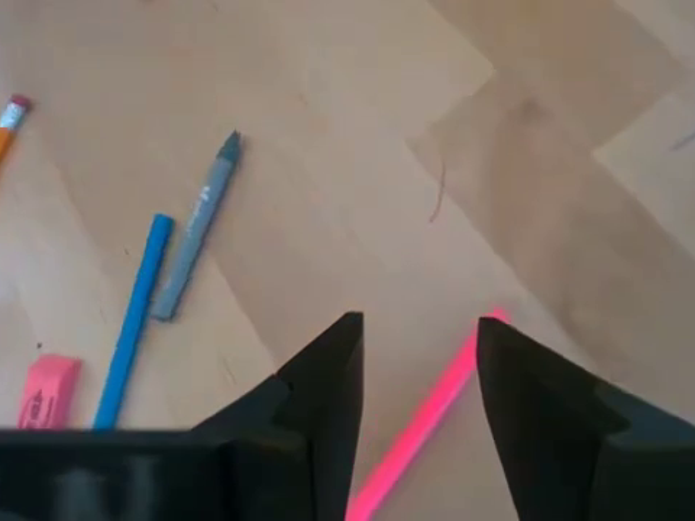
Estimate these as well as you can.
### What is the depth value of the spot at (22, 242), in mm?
239

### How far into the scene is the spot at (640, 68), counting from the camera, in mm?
164

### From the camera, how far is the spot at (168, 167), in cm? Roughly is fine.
22

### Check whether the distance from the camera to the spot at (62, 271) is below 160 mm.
No

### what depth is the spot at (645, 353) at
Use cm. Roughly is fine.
15

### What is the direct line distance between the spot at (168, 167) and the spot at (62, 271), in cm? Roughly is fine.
7

